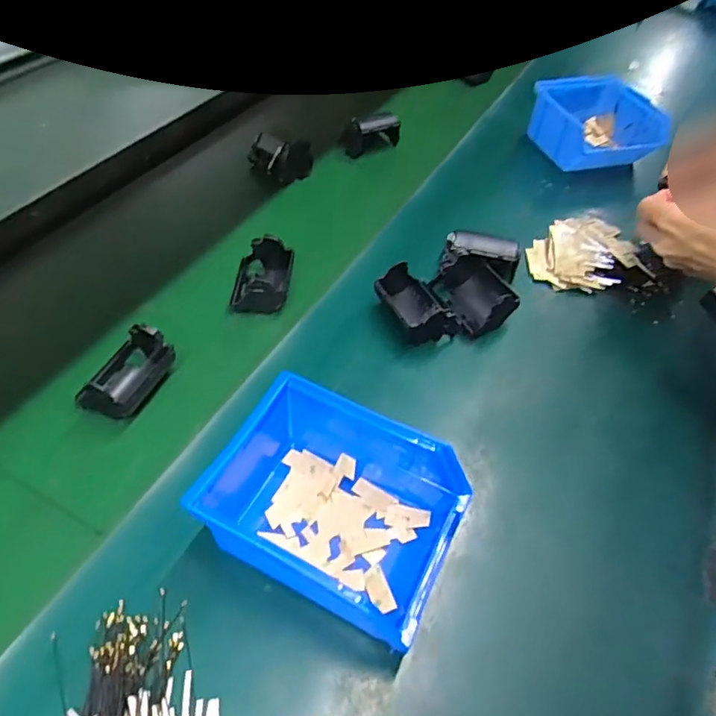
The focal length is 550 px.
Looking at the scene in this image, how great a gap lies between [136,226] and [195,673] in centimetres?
45.3

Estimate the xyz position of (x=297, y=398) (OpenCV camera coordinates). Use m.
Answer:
(-0.040, 0.027, 0.359)

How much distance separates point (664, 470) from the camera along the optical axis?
40.4 centimetres

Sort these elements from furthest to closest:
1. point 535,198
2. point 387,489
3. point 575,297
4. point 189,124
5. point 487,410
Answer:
point 189,124 > point 535,198 > point 575,297 > point 487,410 > point 387,489

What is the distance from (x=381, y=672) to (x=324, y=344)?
249 millimetres

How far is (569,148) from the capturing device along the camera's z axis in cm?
63.6

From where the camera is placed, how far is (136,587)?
0.33 meters

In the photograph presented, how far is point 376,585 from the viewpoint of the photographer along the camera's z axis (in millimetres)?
336

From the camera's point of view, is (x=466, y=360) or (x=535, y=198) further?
(x=535, y=198)

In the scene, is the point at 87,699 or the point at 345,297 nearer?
the point at 87,699

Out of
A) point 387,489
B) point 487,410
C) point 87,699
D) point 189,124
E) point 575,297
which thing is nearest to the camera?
point 87,699

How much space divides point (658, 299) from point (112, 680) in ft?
1.72

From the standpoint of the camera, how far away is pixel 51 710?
0.945 feet

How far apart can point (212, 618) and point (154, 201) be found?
469 millimetres

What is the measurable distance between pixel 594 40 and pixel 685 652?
3.189ft

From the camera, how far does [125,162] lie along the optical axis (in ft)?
2.12

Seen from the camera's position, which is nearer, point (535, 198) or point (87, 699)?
point (87, 699)

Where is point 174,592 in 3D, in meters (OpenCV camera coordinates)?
(-0.111, 0.142, 0.331)

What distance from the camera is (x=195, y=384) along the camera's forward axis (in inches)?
17.58

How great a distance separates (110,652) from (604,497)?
33.5 centimetres

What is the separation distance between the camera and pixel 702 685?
31.8 cm

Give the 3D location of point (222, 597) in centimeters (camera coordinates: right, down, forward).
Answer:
(-8.2, 14.5, 33.2)

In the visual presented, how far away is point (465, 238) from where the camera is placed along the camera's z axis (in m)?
0.50
